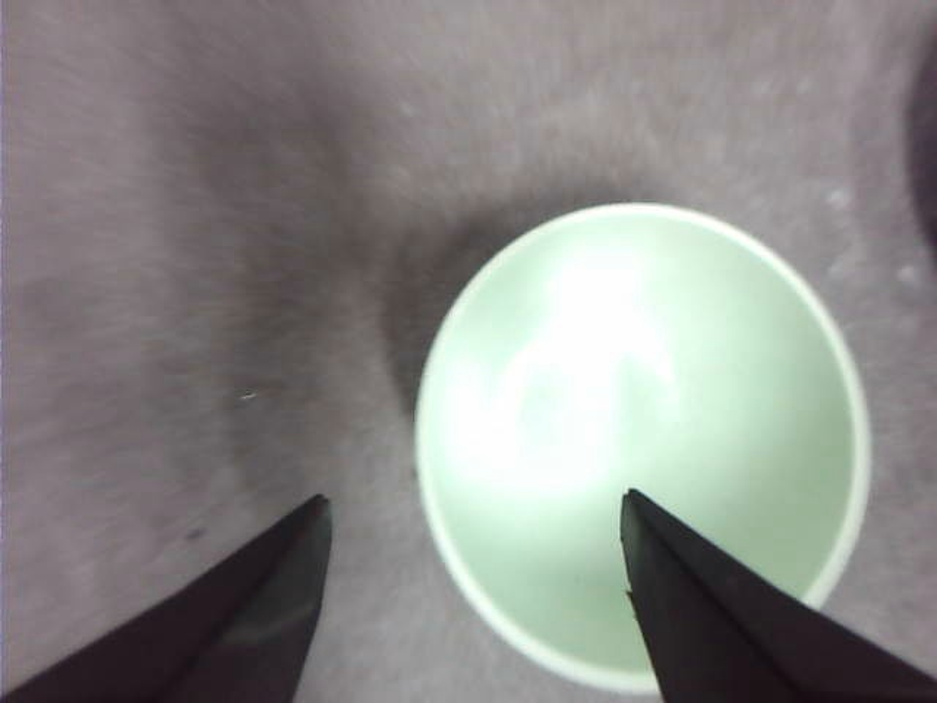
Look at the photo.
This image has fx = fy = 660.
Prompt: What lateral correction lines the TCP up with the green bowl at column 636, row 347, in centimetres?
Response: right by 5.7

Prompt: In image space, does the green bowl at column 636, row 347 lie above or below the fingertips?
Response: above

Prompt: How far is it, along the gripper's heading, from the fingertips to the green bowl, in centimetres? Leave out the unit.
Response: 12.6

